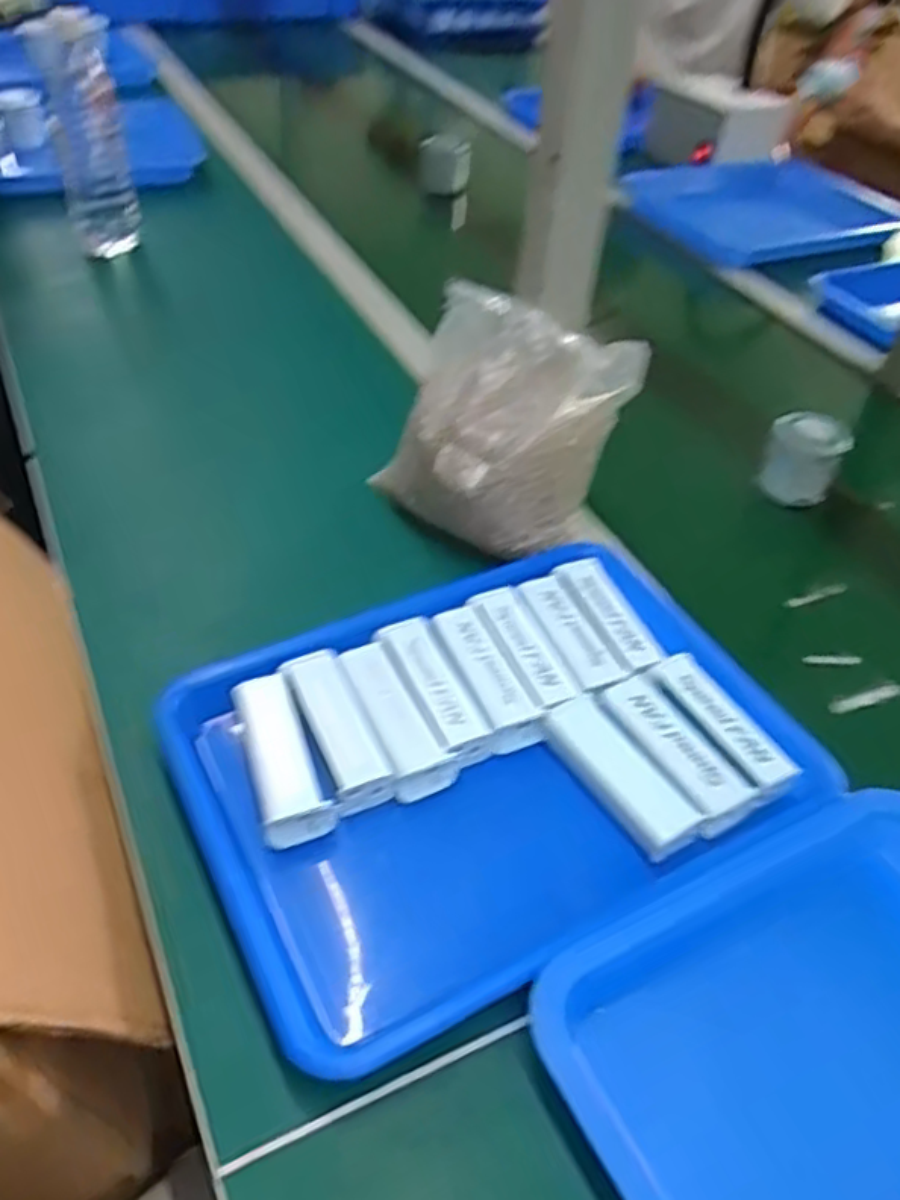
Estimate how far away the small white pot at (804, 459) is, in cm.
76.0
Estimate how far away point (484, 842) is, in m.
0.50
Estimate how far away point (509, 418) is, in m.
0.58
